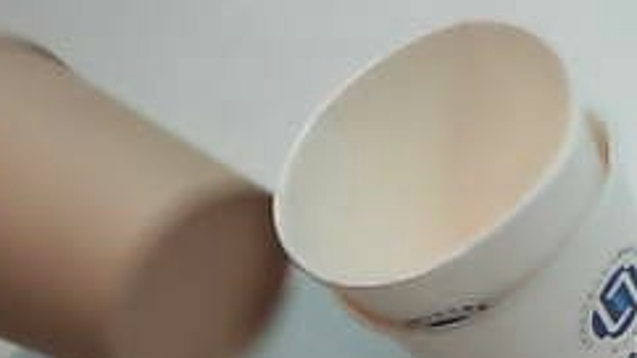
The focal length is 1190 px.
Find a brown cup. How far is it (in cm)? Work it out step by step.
Position in the image: (19, 206)
Endpoints: (15, 340), (103, 94)
Apparent size = √((103 - 15)² + (340 - 94)²) = 261 px
True size ≈ 6.0 cm
Depth = focal length × true size / apparent size = 1190 × 6.0 / 261 = 27.4 cm
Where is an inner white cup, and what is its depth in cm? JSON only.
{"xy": [448, 167], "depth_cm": 29.3}
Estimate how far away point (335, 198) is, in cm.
27.6
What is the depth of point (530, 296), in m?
0.24
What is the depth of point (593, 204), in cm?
24.1
